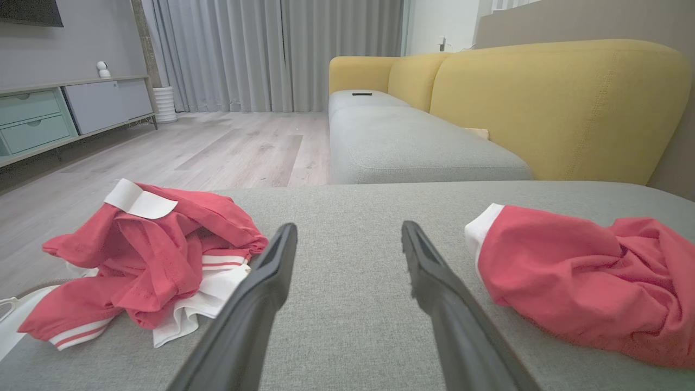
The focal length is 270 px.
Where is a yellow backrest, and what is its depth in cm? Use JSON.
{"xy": [575, 102], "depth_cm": 68.5}
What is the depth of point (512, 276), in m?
0.211
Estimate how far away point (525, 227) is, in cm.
22.2
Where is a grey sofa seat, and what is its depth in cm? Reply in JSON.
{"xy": [351, 335], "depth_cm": 22.8}
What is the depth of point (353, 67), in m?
2.751
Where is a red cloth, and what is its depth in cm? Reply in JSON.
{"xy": [597, 280], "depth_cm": 21.3}
